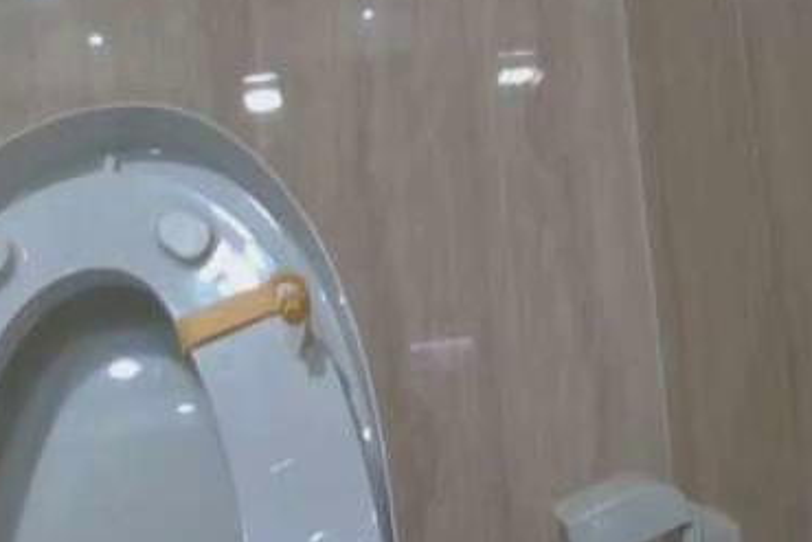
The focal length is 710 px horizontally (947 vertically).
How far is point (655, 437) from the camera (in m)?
0.743
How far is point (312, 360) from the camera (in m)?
0.435
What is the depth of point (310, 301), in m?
0.449
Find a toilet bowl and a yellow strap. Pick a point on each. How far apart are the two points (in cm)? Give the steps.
Toilet bowl: at (82, 418), depth ≈ 47.6 cm
Yellow strap: at (284, 297), depth ≈ 45.0 cm
Offset across the image ≈ 15.5 cm
Depth offset = 47.6 - 45.0 = 2.6 cm
Distance = √(offset across the image² + depth offset²) = √(15.5² + 2.6²) = 15.7 cm
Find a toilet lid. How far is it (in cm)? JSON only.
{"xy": [141, 200], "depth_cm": 48.7}
